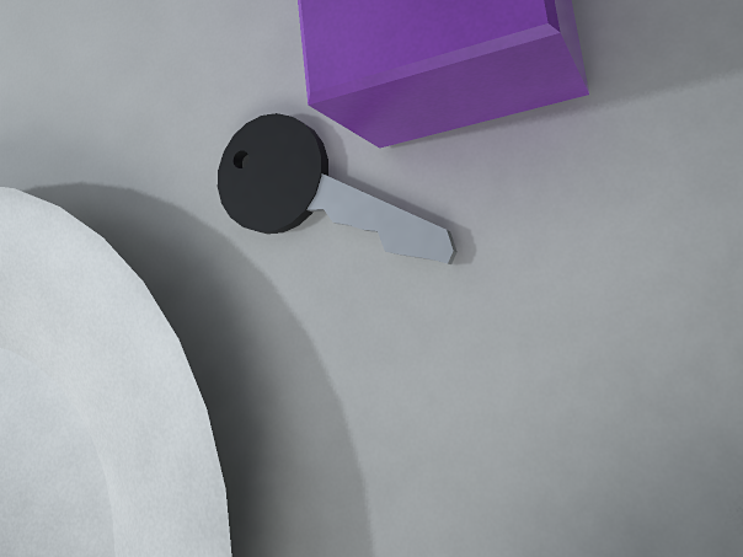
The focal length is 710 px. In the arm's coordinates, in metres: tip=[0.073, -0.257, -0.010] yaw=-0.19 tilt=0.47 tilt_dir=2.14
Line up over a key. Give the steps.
Key: pixel (306, 187)
Spot straight below the gripper: (464, 471)
Gap right in the image ≈ -0.035 m
Gap up in the image ≈ 0.053 m
Image right, in the arm's axes = (cos(yaw), sin(yaw)) = (cos(-0.19), sin(-0.19)) = (0.982, -0.189)
Image up, in the arm's axes = (-sin(yaw), cos(yaw)) = (0.189, 0.982)
Move = gap right × image right + gap up × image up = -0.035 × (0.982, -0.189) + 0.053 × (0.189, 0.982) = (-0.024, 0.059) m
Target = tip + move = (0.073, -0.257) + (-0.024, 0.059) = (0.049, -0.198) m
Length of the move = √((-0.024)² + 0.059²) = 0.064 m
Lined up before moving (within 0.02 m)? 0.064 ≥ 0.02, so no
